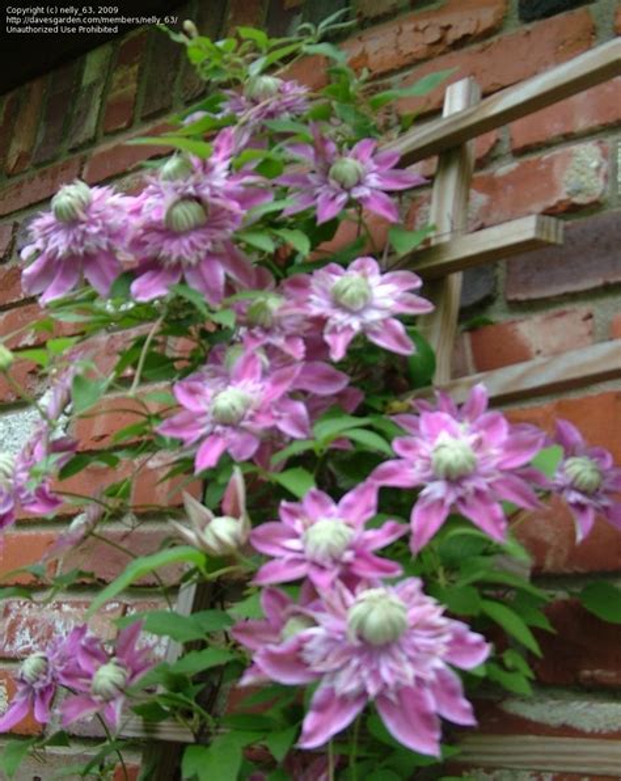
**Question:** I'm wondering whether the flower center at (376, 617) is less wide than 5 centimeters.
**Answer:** Yes

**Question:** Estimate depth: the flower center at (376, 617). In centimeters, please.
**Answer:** 90.1 centimeters

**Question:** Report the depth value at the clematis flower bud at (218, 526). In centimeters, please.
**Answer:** 100.8 centimeters

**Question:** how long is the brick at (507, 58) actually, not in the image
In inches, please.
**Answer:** 7.4 inches

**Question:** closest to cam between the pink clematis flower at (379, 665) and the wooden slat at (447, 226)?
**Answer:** The pink clematis flower

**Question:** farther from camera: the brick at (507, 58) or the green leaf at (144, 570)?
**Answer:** The brick

